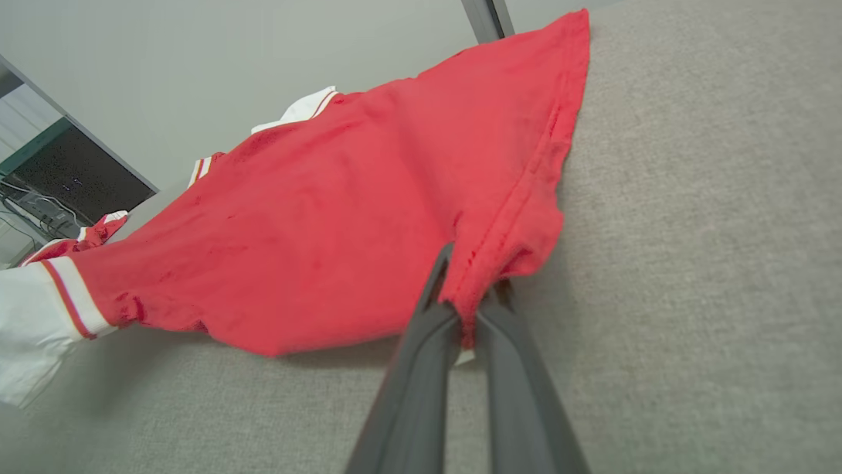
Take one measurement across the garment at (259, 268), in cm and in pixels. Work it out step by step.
Physical size ≈ 26.8 cm
Edges: (85, 329), (561, 165)
Apparent size = sqrt((561 - 85)^2 + (329 - 165)^2) = 503 px
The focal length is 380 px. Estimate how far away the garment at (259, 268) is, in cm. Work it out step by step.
Distance from the camera = focal length * physical size / apparent size = 380 * 26.8 / 503 = 20.2 cm
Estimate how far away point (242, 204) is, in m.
0.292
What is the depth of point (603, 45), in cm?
26.9
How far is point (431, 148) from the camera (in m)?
0.212
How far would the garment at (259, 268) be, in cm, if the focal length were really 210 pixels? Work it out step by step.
Distance from the camera = focal length * physical size / apparent size = 210 * 26.8 / 503 = 11.2 cm
